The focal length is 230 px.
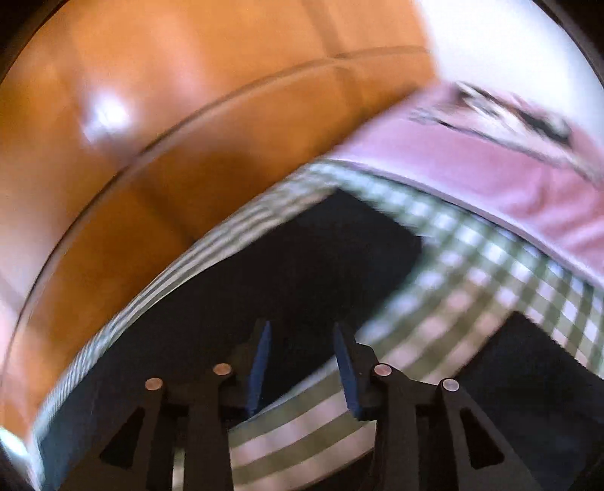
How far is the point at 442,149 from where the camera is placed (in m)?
0.17

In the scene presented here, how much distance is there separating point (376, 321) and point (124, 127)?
0.35 metres

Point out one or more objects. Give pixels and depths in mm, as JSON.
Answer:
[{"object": "pants", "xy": [302, 257], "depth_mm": 193}, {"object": "pink cloth", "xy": [472, 162], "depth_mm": 143}]

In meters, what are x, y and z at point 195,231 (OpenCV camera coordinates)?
(-0.154, -0.044, 0.329)

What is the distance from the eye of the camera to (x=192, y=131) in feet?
0.83

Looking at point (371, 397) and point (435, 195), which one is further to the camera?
point (435, 195)

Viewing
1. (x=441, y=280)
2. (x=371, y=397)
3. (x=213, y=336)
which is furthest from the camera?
(x=213, y=336)

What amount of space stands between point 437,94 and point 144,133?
1.303 ft

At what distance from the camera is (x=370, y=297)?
0.15 m

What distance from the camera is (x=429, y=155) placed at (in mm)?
173

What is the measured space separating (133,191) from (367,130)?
313 millimetres

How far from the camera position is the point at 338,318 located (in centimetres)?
15.0

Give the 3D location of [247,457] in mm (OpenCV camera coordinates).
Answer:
(-32, 126, 108)

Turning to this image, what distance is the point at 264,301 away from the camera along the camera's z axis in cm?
17.7

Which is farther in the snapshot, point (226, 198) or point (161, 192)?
point (226, 198)

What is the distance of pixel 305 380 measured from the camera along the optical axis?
13.4 centimetres

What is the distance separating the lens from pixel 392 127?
21.6 centimetres

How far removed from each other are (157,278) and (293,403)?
257 mm
